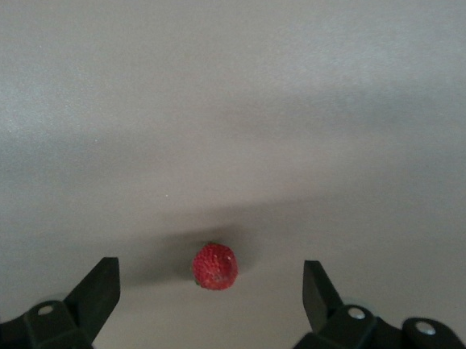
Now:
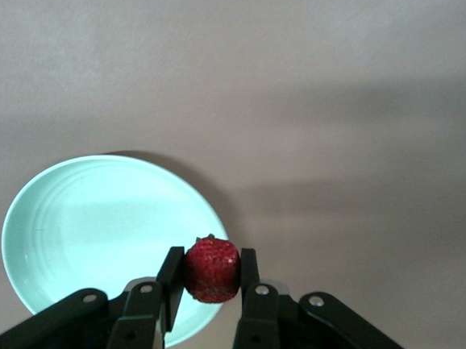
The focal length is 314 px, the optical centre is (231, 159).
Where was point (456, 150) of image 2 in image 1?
out of view
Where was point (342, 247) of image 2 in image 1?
out of view
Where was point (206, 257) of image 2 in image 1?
moved
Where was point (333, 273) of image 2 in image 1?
out of view
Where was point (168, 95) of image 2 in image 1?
out of view
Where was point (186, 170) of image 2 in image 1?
out of view
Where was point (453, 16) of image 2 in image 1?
[126, 240]
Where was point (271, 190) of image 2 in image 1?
out of view
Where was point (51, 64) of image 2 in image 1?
out of view
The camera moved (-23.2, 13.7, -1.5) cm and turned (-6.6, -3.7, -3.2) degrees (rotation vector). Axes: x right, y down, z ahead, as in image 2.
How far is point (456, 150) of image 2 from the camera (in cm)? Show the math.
In image 1: out of view, so can't triangulate
Depth ≈ 26.9 cm
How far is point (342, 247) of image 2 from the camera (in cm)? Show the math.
In image 1: out of view, so can't triangulate
Depth ≈ 29.4 cm
